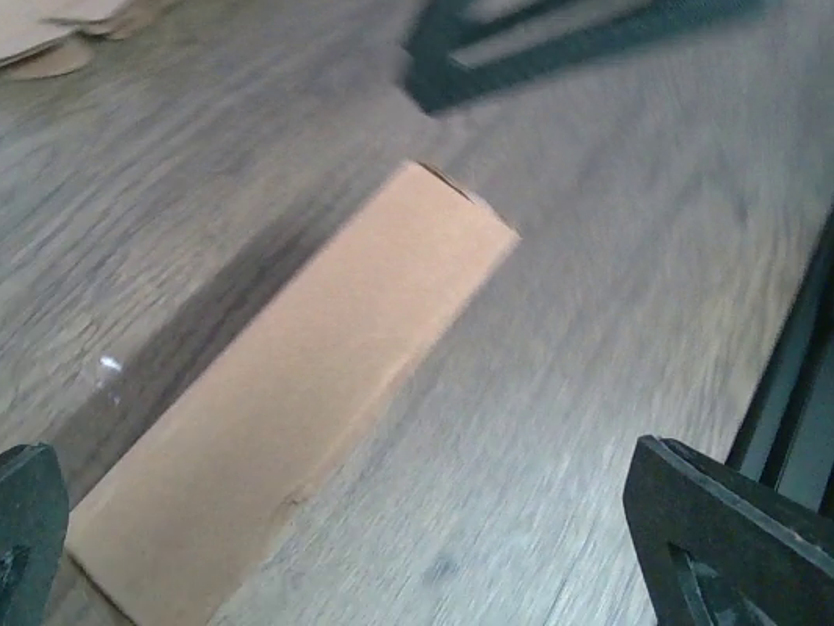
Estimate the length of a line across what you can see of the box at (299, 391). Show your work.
Physical size ≈ 17.8 cm
Edge pixels: (110, 598), (476, 199)
Size in pixels = √((476 − 110)² + (598 − 199)²) = 541 px
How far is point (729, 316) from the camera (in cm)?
33.5
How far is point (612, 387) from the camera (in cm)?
30.8
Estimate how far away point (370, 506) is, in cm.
27.1
